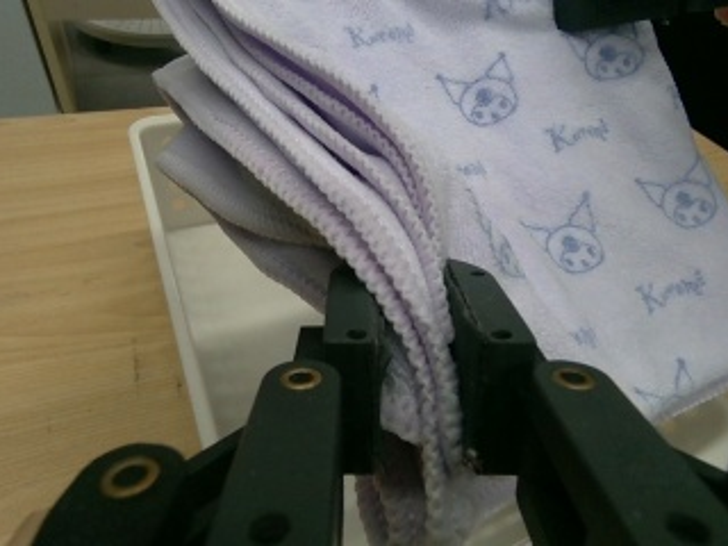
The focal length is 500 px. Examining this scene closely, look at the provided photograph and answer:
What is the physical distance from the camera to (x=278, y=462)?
5.5cm

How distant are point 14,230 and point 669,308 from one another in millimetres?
370

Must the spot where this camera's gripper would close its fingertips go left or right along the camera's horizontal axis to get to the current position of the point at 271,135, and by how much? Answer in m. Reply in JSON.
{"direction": "left", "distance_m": 0.026}

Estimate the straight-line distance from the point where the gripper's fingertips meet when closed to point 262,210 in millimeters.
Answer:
38

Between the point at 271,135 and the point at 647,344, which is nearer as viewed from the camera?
the point at 271,135

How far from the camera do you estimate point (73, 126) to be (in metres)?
0.414

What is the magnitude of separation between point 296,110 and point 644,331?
0.130m

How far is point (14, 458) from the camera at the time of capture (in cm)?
22.6

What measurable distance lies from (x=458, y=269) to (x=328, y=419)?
0.052 metres

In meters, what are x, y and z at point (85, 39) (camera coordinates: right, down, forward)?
(-0.997, -0.834, 1.735)

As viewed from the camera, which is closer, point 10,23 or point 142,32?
point 10,23

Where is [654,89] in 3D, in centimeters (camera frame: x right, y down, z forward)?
(10.8, -6.8, 18.5)

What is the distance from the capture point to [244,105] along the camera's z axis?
0.331ft

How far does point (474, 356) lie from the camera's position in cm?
8.1

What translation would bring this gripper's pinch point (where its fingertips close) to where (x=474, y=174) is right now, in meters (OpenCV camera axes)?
(0.028, -0.040, 0.048)

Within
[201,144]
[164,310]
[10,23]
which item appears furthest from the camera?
[10,23]

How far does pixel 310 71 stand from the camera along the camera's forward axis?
0.111 metres

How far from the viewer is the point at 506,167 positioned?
0.543 feet

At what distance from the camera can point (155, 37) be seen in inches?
64.73

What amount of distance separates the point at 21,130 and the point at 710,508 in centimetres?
49.3

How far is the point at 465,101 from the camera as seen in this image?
0.168 meters

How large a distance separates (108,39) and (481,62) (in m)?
1.857

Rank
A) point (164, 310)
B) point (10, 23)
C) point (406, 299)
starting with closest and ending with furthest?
point (406, 299) < point (164, 310) < point (10, 23)

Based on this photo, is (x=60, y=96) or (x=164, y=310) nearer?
(x=164, y=310)

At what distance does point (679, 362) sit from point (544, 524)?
11.4 cm

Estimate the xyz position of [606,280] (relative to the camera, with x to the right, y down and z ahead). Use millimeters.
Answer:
(80, 3, 164)

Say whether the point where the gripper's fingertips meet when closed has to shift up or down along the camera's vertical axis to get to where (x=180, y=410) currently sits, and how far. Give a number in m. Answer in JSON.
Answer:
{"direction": "down", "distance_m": 0.064}
